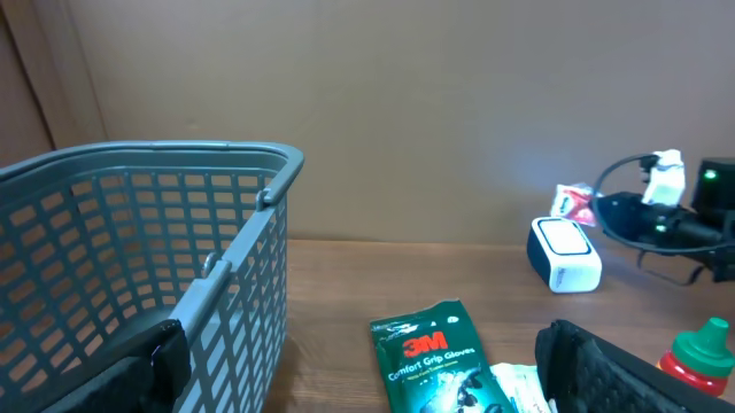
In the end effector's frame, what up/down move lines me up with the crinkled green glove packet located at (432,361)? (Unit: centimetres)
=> Down by 30.1 centimetres
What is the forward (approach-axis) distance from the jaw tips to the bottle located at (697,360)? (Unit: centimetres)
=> 15.7 centimetres
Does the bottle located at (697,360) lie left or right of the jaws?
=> Right
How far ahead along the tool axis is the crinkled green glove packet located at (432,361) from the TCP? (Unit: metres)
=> 0.257 metres
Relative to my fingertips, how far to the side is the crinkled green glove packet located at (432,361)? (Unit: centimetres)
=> Right by 7.9 centimetres
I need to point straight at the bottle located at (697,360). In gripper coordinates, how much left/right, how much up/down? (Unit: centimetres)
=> Right by 28.3 centimetres, down by 18.6 centimetres
